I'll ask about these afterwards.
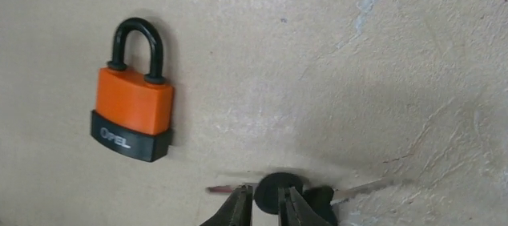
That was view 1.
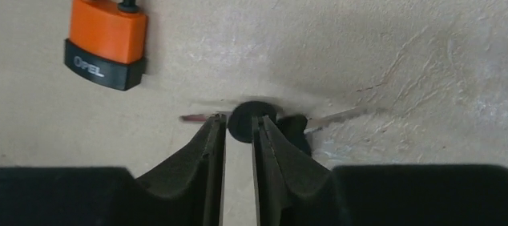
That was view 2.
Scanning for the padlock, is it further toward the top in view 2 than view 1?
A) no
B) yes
B
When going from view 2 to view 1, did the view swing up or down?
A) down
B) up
B
